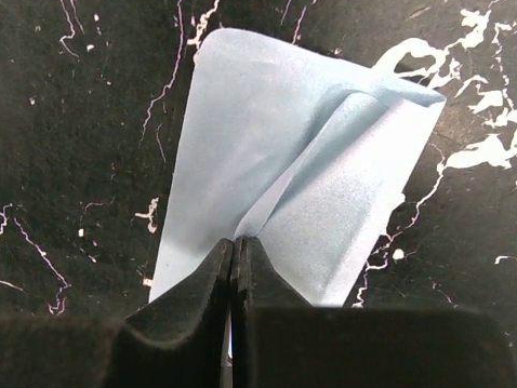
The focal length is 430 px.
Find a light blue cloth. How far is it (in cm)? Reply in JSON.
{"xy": [302, 144], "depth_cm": 13.4}
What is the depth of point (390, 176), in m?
0.135
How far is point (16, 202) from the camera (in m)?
0.161
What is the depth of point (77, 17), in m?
0.123
